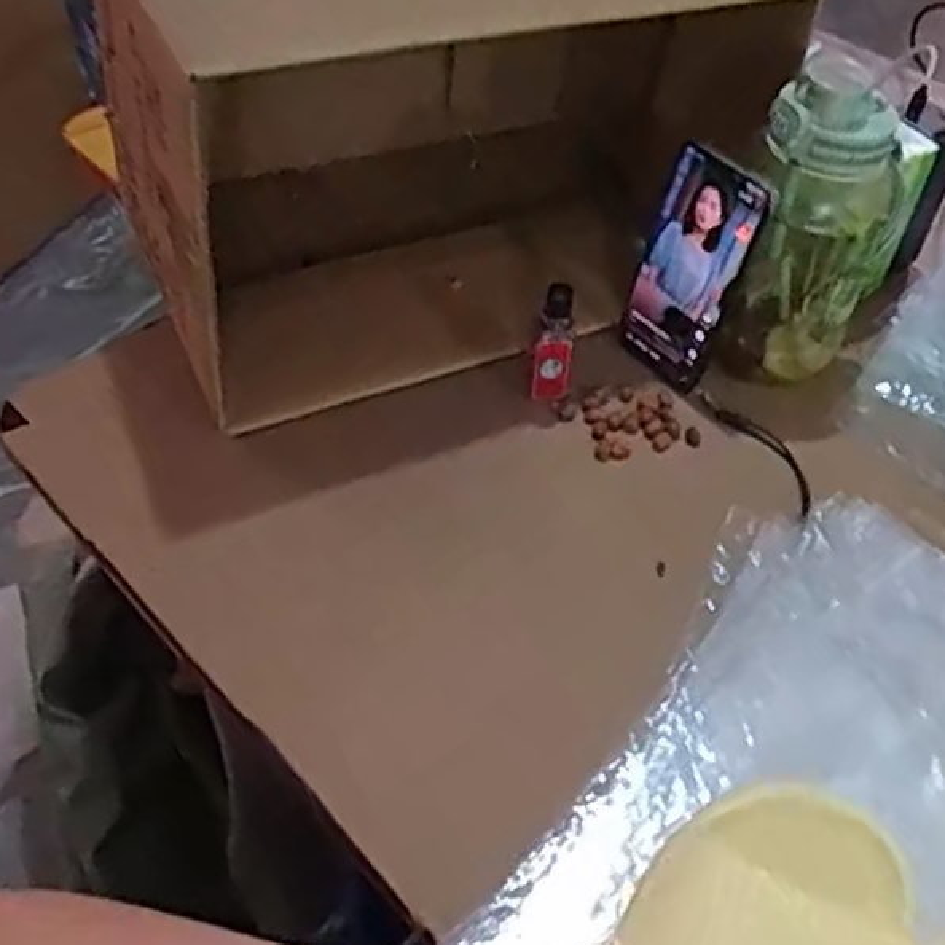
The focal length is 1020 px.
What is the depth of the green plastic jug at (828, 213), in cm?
65.2
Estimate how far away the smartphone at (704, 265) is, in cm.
66.9
